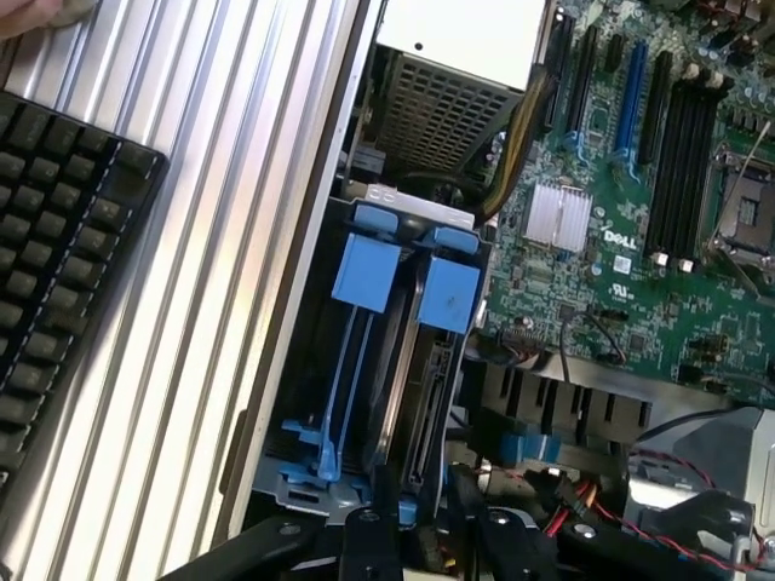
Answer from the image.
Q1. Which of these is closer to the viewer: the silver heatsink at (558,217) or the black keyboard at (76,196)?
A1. Of the silver heatsink at (558,217) and the black keyboard at (76,196), the lower depth value goes to the black keyboard.

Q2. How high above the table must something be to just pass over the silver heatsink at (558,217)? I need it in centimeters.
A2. The top of the silver heatsink at (558,217) is 3.7cm above the table.

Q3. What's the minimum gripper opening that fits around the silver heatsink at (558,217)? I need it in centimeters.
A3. A gripper closing on the silver heatsink at (558,217) needs an opening of about 4.3cm.

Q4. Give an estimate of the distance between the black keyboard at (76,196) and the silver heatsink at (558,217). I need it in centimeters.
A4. As the crow flies, the black keyboard at (76,196) to the silver heatsink at (558,217) is 30.8cm.

